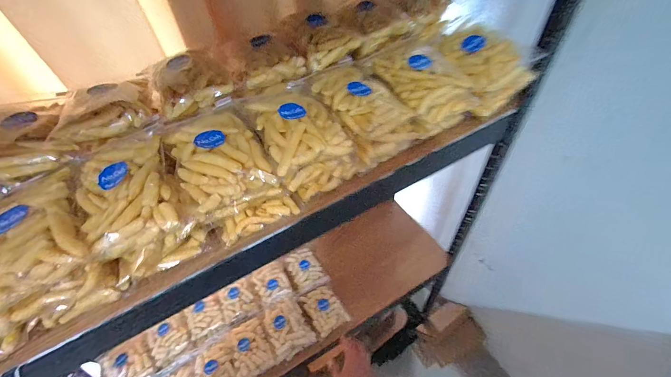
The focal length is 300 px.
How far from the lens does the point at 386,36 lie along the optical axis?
0.40 metres

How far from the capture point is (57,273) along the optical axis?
23.6cm

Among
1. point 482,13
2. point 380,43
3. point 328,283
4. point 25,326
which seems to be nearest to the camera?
point 25,326

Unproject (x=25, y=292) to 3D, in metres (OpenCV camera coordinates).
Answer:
(-0.235, 0.079, 0.228)

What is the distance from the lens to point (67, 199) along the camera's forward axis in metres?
0.27

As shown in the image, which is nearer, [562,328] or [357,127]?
[357,127]

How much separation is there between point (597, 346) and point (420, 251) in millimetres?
481

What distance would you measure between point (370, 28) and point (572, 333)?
96.8cm

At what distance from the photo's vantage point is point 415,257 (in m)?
0.83

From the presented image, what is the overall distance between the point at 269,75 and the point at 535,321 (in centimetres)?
110.7

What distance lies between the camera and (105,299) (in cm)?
27.4

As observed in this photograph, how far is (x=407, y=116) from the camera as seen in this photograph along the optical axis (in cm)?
34.5

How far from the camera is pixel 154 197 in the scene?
10.47 inches

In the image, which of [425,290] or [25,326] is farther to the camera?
[425,290]

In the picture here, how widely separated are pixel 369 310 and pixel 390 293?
7.2 centimetres

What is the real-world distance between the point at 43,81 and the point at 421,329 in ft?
4.20

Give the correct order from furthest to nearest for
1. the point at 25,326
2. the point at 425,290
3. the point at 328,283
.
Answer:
the point at 425,290 → the point at 328,283 → the point at 25,326

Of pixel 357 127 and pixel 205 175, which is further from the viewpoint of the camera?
pixel 357 127

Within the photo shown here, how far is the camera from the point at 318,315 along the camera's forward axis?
736 millimetres

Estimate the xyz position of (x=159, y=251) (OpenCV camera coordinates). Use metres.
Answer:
(-0.162, 0.059, 0.278)

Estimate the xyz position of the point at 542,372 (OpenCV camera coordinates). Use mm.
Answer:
(640, 568, 927)

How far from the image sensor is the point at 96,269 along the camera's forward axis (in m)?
0.26

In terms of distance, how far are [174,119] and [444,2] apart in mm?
391
